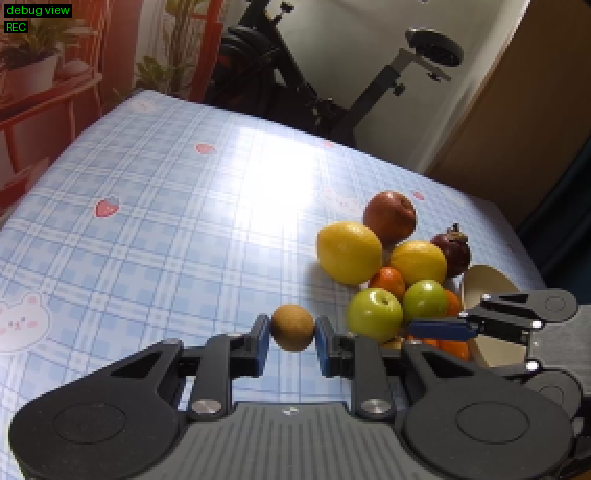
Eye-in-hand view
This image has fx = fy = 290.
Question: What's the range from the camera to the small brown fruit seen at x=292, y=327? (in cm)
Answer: About 13.9 cm.

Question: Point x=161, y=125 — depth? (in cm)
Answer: About 36.1 cm.

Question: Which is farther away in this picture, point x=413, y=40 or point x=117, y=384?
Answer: Point x=413, y=40.

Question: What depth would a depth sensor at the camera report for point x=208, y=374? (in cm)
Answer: About 7.1 cm.

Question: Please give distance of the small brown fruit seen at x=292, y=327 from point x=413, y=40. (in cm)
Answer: About 91.2 cm.

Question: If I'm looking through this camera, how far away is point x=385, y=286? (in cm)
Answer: About 24.5 cm.

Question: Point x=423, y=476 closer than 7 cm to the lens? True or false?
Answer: True.

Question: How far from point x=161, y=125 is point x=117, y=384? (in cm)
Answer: About 39.3 cm.

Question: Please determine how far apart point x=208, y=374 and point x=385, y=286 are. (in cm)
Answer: About 20.2 cm.

